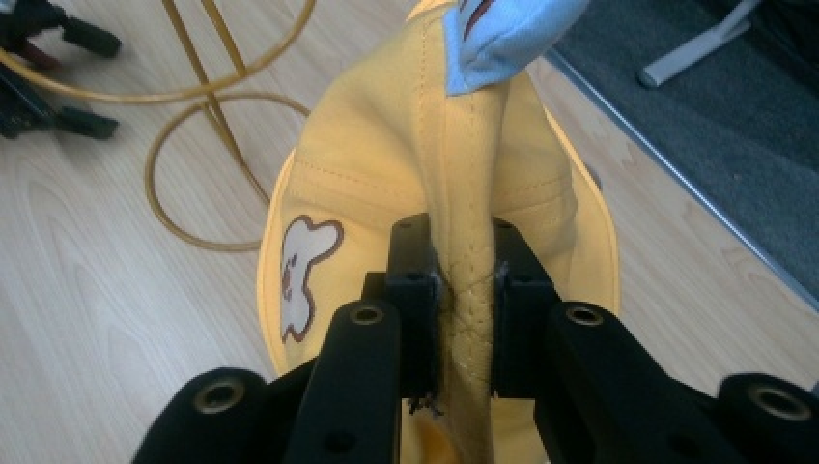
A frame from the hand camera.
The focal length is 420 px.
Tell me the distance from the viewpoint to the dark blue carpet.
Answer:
126.4 centimeters
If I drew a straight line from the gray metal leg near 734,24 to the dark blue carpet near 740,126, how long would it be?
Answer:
33.1 centimeters
